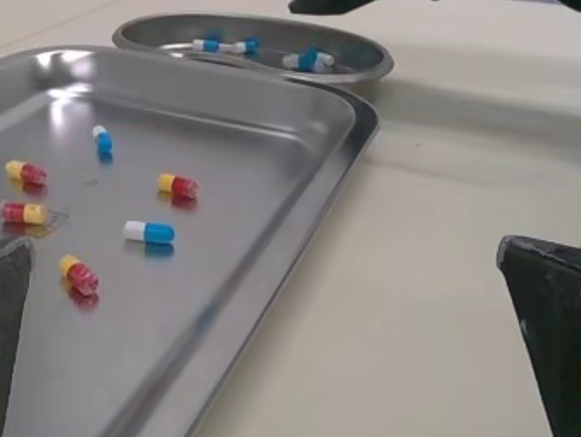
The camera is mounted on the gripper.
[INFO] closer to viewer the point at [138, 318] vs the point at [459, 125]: the point at [138, 318]
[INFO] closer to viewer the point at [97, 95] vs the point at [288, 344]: the point at [288, 344]
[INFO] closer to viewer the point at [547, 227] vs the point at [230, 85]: the point at [547, 227]
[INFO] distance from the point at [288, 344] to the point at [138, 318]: 4.9 cm
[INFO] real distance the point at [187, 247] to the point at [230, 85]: 13.5 cm
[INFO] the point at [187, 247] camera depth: 25.6 cm
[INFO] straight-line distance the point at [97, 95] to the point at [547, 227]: 24.5 cm
